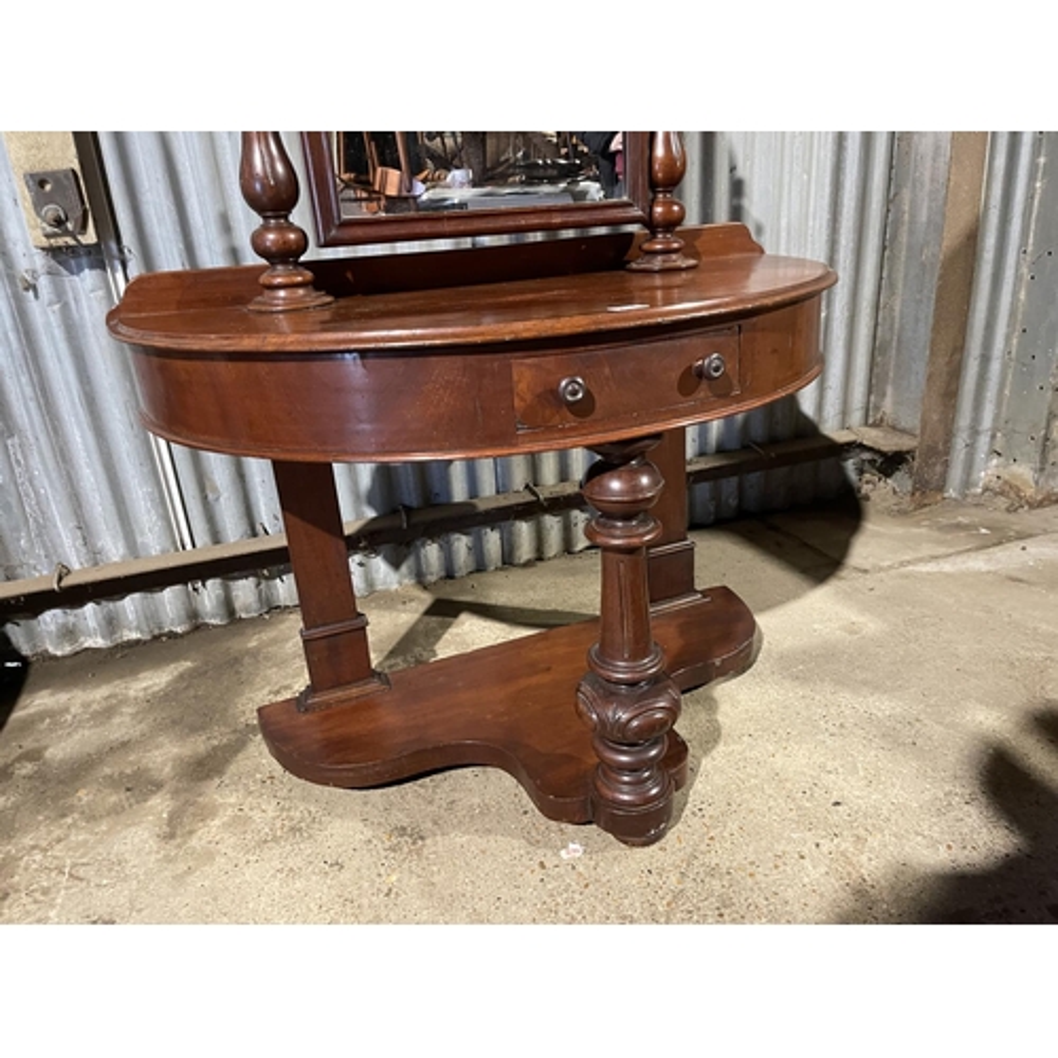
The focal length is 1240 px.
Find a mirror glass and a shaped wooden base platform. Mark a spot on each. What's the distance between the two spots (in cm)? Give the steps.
Mirror glass: at (475, 170), depth ~ 193.1 cm
Shaped wooden base platform: at (504, 707), depth ~ 211.1 cm
Gap in the image plane ~ 86.6 cm
Depth gap = 211.1 - 193.1 = 18.0 cm
Distance = sqrt(gap in the image plane**2 + depth gap**2) = sqrt(86.6**2 + 18.0**2) = 88.5 cm
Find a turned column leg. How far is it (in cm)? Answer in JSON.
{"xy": [629, 652], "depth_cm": 178.0}
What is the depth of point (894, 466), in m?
3.134
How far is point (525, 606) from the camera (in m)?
2.653
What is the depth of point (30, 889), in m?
1.884
